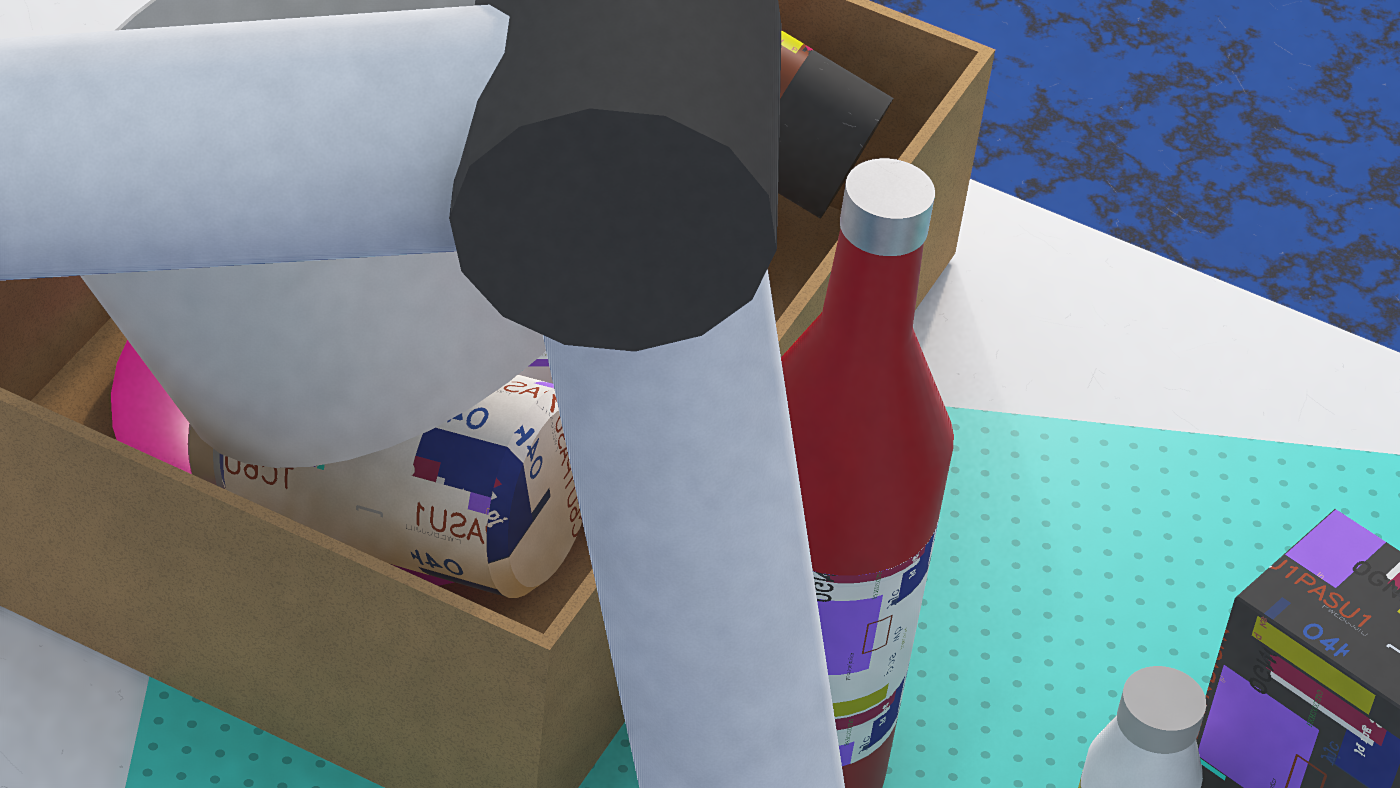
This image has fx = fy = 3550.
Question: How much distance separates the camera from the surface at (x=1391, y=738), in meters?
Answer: ~1.25 m

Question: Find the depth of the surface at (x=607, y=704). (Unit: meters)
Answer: ~1.37 m

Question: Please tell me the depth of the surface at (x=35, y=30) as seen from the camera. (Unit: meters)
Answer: ~1.67 m

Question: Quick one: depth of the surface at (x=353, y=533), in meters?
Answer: ~1.38 m

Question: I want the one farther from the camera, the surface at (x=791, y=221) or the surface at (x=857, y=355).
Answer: the surface at (x=791, y=221)

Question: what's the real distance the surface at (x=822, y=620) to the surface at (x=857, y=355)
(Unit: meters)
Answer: ~0.11 m

